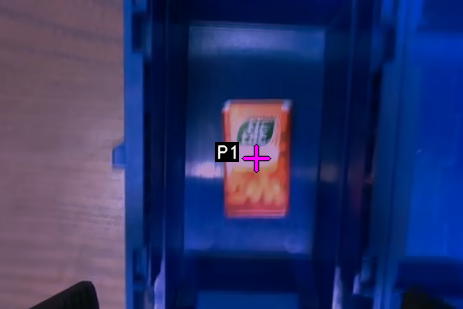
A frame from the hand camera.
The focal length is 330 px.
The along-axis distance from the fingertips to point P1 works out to nine centimetres.
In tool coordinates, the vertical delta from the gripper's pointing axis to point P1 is one centimetre up.
